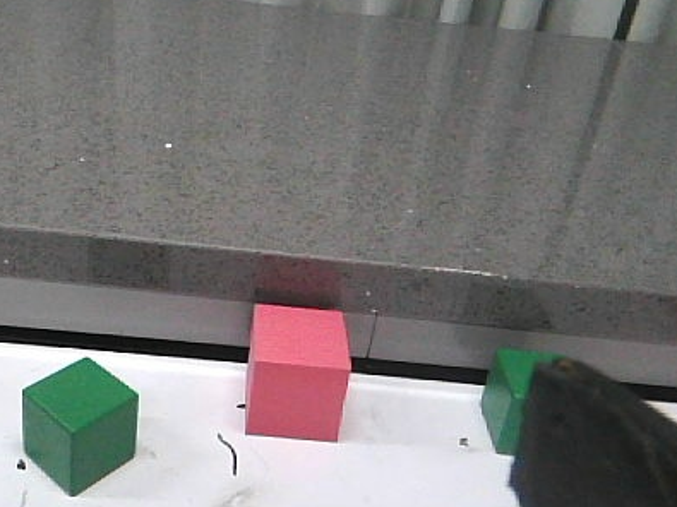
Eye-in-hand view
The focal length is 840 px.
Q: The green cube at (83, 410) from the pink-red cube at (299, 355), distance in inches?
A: 5.2 in
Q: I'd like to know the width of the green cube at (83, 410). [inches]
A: 2.9 in
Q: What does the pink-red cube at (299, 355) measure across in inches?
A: 2.4 in
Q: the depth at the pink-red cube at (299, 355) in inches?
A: 20.1 in
